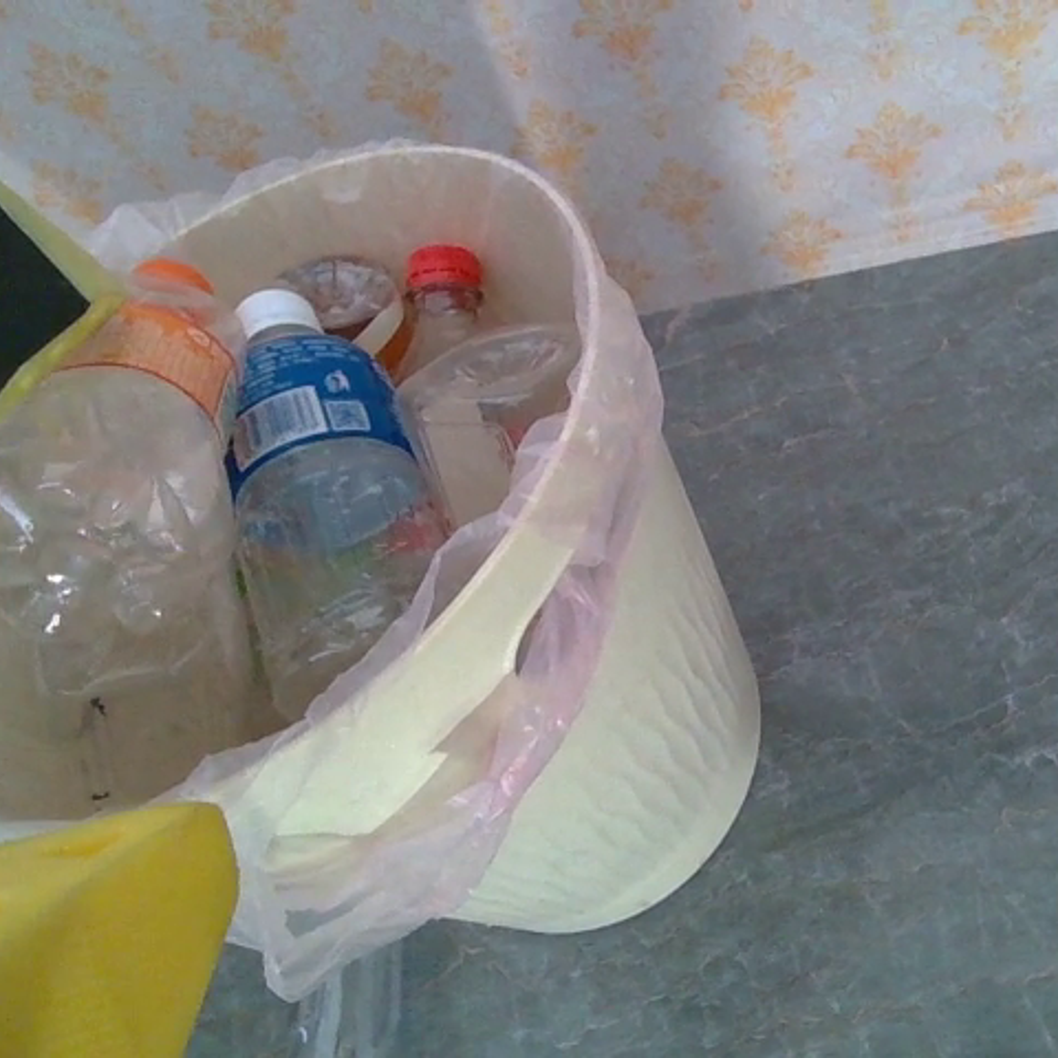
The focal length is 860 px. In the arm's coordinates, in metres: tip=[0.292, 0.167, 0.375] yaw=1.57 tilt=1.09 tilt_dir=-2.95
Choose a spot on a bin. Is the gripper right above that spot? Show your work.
Bin: pixel (629, 728)
Going straight down, the gripper lands at: (939, 1048)
Error right in the picture ≈ -0.074 m
Error up in the picture ≈ 0.087 m
Picture right, in the arm's axes = (cos(yaw), sin(yaw)) = (cos(1.57), sin(1.57)) = (0.001, 1.000)
Picture up, in the arm's axes = (-sin(yaw), cos(yaw)) = (-1.000, 0.001)
Move = error right * picture right + error up * picture up = -0.074 * (0.001, 1.000) + 0.087 * (-1.000, 0.001) = (-0.087, -0.074) m
Goal = tip + move = (0.292, 0.167) + (-0.087, -0.074) = (0.205, 0.093) m
Length of the move = sqrt((-0.087)^2 + (-0.074)^2) = 0.114 m
Lined up (within 0.02 m)? 0.114 >= 0.02, so no
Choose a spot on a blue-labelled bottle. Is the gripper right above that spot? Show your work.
Blue-labelled bottle: pixel (320, 486)
Going straight down, the gripper lands at: (939, 1048)
Error right in the picture ≈ -0.132 m
Error up in the picture ≈ 0.130 m
Picture right, in the arm's axes = (cos(yaw), sin(yaw)) = (cos(1.57), sin(1.57)) = (0.001, 1.000)
Picture up, in the arm's axes = (-sin(yaw), cos(yaw)) = (-1.000, 0.001)
Move = error right * picture right + error up * picture up = -0.132 * (0.001, 1.000) + 0.130 * (-1.000, 0.001) = (-0.130, -0.132) m
Goal = tip + move = (0.292, 0.167) + (-0.130, -0.132) = (0.162, 0.035) m
Length of the move = sqrt((-0.130)^2 + (-0.132)^2) = 0.185 m
Lined up (within 0.02 m)? 0.185 >= 0.02, so no
